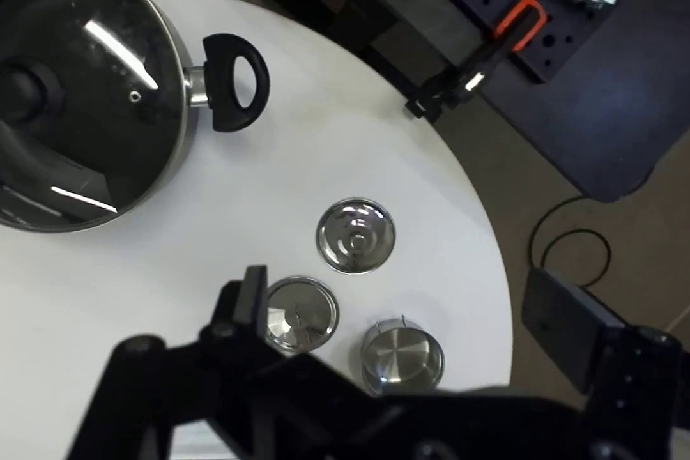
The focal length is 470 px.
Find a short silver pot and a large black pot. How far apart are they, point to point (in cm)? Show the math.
Short silver pot: at (402, 358), depth ≈ 55.2 cm
Large black pot: at (43, 115), depth ≈ 39.6 cm
Difference across the image ≈ 41.6 cm
Depth difference = 55.2 - 39.6 = 15.6 cm
Straight-line distance = √(difference across the image² + depth difference²) = √(41.6² + 15.6²) = 44.4 cm
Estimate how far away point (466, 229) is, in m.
0.555
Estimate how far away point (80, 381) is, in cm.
60.2
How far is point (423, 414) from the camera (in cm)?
8.5
